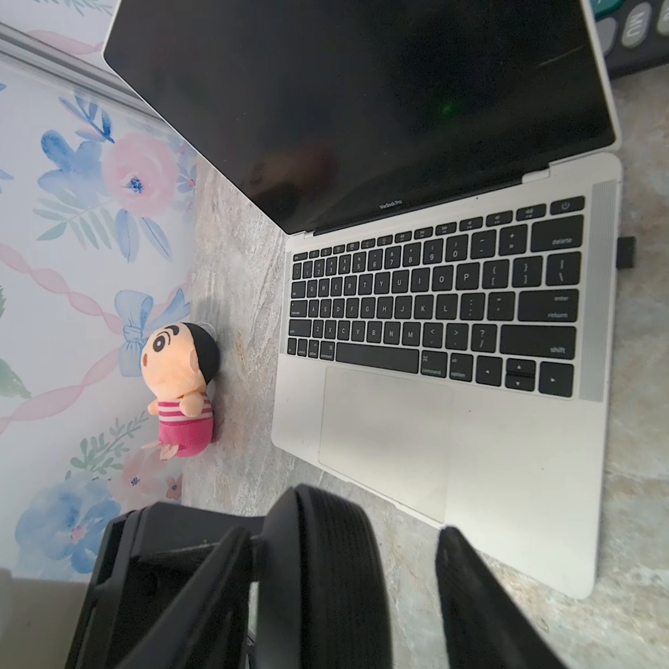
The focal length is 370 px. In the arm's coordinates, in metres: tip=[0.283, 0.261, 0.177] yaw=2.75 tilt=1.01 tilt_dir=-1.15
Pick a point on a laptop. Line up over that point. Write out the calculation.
Laptop: pixel (526, 463)
Where the gripper would land: (350, 548)
Gap right in the picture ≈ -0.026 m (measured in the arm's xy plane; from this camera angle, the point appears right of the landing spot)
Gap up in the picture ≈ 0.001 m
Picture right, in the arm's axes = (cos(yaw), sin(yaw)) = (cos(2.75), sin(2.75)) = (-0.924, 0.382)
Picture up, in the arm's axes = (-sin(yaw), cos(yaw)) = (-0.382, -0.924)
Move = gap right × picture right + gap up × picture up = -0.026 × (-0.924, 0.382) + 0.001 × (-0.382, -0.924) = (0.024, -0.011) m
Goal = tip + move = (0.283, 0.261) + (0.024, -0.011) = (0.307, 0.250) m
Distance to move = √(0.024² + (-0.011)²) = 0.026 m
Lined up before the move (within 0.02 m)? 0.026 ≥ 0.02, so no
